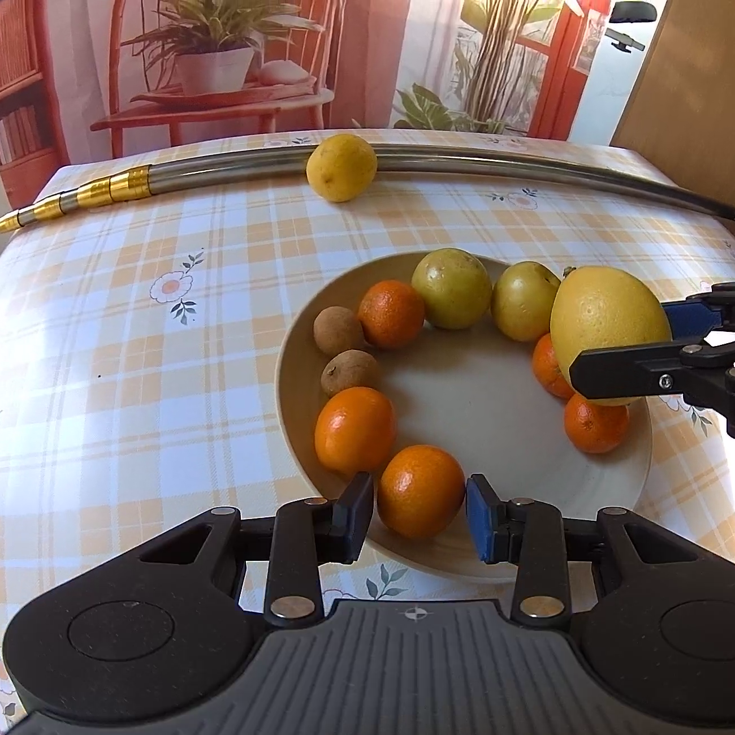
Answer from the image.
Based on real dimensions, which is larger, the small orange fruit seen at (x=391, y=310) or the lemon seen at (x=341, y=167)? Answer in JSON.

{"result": "lemon"}

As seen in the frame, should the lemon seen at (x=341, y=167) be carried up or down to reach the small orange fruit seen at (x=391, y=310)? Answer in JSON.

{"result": "down"}

